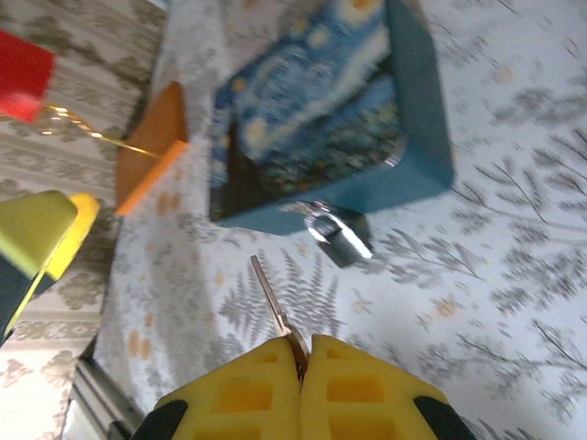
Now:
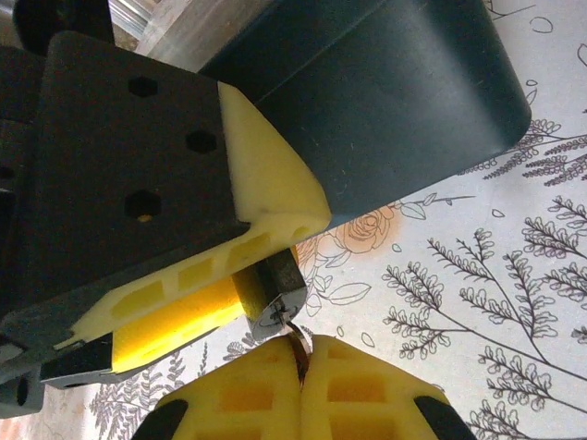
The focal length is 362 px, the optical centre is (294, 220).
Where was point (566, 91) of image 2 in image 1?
[558, 70]
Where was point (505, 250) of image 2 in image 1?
[522, 168]
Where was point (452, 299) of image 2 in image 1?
[492, 198]
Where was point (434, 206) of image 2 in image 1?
[477, 145]
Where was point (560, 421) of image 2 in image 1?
[551, 248]
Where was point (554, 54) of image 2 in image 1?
[551, 44]
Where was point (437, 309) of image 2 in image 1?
[483, 205]
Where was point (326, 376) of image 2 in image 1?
on the gripper
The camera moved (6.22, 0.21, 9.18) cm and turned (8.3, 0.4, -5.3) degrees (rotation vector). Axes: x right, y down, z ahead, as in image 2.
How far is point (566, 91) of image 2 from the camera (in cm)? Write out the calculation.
In image 1: (558, 70)
Lens distortion: small
Without the rotation = (558, 70) rotated by (-8.3, -0.4, 5.3) degrees = (553, 152)
Parallax in y = 152 - 91 = 61 px
Pixels from centre = 152 - 220 = -68 px
Depth = (focal length * move down - pixels from centre * move ahead) / parallax = (362 * 0.21 - (-68) * 9.18) / 61 = (76.02 - (-624.24)) / 61 = 700.26 / 61 = 11.5 cm
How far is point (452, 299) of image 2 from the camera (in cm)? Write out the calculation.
In image 1: (492, 198)
Lens distortion: small
Without the rotation = (492, 198) rotated by (-8.3, -0.4, 5.3) degrees = (489, 269)
Parallax in x = 489 - 452 = 37 px
Pixels from centre = 489 - 294 = 195 px
Depth = (focal length * move right - pixels from centre * move ahead) / parallax = (362 * 6.22 - 195 * 9.18) / 37 = (2251.64 - 1790.1) / 37 = 461.54 / 37 = 12.5 cm
